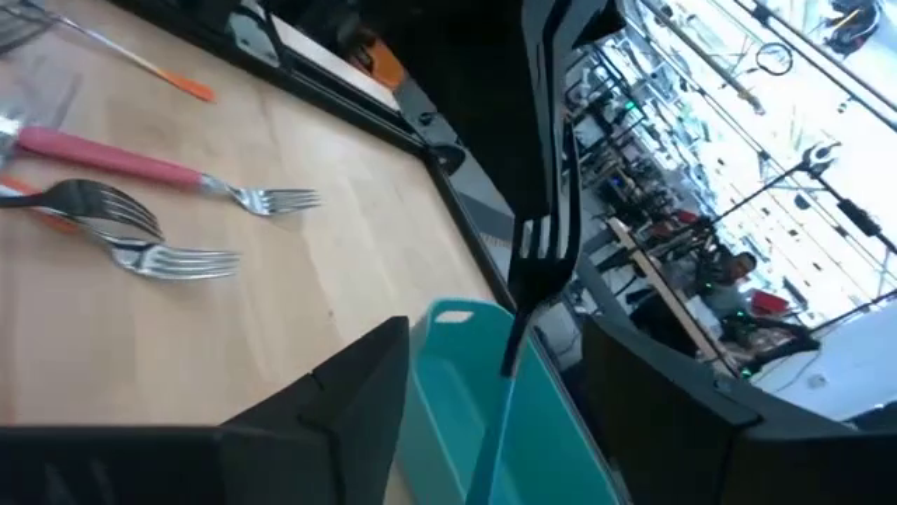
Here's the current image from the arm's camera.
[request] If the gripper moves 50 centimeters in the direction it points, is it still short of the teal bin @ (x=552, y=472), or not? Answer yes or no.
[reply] No.
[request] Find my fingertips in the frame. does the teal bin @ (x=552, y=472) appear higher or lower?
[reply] In the frame, the teal bin @ (x=552, y=472) appears lower than the fingertips.
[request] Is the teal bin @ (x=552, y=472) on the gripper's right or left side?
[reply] Horizontally, the teal bin @ (x=552, y=472) is offset from the gripper to the right.
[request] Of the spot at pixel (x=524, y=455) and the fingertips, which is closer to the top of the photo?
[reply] The fingertips are nearer the top of the photo than the spot at pixel (x=524, y=455).
